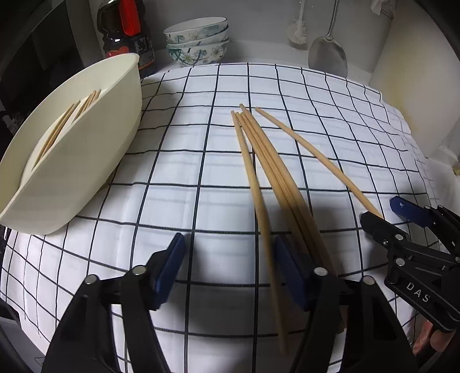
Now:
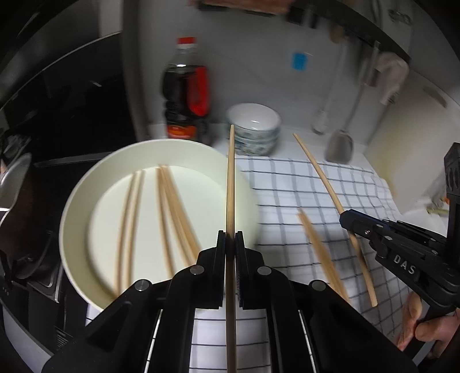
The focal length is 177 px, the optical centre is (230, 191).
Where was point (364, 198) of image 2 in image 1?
[371, 119]
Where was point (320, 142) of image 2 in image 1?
[304, 59]
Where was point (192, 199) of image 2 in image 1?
hidden
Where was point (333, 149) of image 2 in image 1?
[315, 57]
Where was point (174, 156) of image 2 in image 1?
[103, 78]
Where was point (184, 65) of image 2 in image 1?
out of view
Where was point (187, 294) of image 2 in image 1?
on the gripper
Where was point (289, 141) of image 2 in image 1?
[261, 57]
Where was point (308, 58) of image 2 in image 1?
out of view
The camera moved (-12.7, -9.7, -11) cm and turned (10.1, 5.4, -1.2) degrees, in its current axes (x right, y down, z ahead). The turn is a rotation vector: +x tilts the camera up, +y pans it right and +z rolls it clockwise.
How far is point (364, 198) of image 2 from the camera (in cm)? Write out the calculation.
In image 1: (371, 119)
Lens distortion: too large to triangulate
Estimated depth ≈ 36.2 cm
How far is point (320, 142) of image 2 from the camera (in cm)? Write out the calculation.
In image 1: (304, 59)
Lens distortion: too large to triangulate
Estimated depth ≈ 47.4 cm
